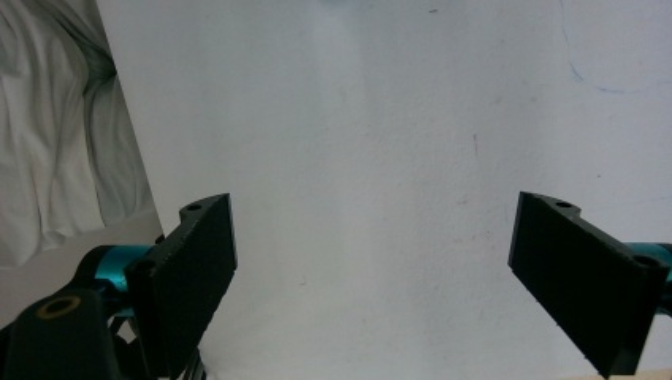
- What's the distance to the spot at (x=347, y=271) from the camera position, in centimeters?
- 25 centimeters
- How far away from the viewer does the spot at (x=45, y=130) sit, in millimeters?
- 340 millimeters
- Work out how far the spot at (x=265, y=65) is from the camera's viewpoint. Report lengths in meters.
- 0.23 meters
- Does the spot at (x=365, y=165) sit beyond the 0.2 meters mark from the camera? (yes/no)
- Yes
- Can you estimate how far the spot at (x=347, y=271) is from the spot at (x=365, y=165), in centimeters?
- 8 centimeters
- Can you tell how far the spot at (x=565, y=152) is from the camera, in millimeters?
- 223 millimeters
